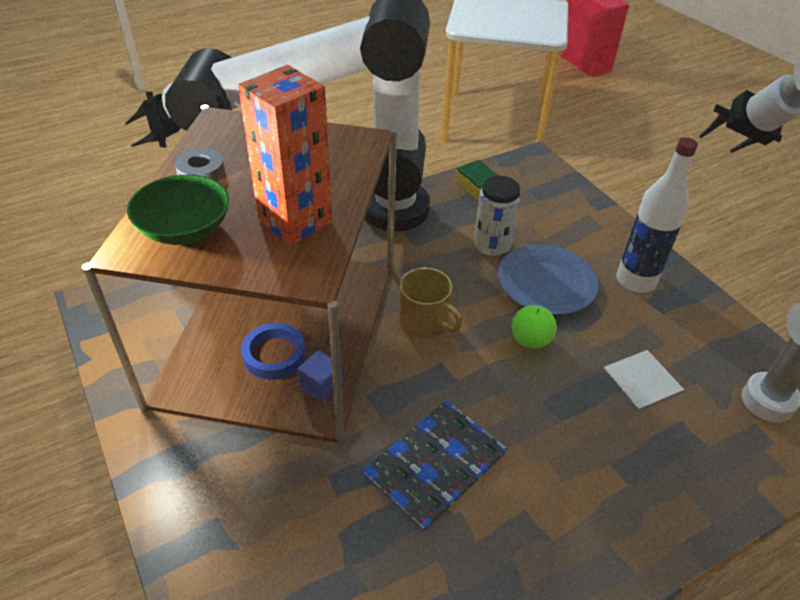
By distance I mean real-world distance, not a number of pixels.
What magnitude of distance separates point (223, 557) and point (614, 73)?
3026mm

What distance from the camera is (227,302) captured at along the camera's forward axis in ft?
4.032

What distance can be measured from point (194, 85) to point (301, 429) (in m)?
0.601

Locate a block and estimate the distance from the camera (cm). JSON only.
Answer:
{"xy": [317, 376], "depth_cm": 105.8}

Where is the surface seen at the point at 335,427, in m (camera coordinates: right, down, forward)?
(-0.098, 0.194, 1.052)

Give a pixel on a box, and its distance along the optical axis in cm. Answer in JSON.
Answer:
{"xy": [288, 151], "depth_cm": 80.6}

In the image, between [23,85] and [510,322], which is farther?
[23,85]

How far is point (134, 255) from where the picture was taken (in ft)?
2.879

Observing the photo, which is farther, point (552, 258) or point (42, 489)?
point (42, 489)

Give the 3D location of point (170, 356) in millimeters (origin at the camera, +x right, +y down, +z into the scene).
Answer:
(-378, 93, 1140)

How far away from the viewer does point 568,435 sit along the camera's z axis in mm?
1067

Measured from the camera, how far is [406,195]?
4.390ft

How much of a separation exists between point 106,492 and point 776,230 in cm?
233.7

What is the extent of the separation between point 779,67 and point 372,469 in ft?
10.924

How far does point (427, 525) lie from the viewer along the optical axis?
0.947 meters

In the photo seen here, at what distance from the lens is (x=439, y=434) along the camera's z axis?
3.438ft

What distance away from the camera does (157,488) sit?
98.5 cm

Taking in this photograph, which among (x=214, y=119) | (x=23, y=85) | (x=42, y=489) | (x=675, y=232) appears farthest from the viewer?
(x=23, y=85)

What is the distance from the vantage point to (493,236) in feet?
4.295
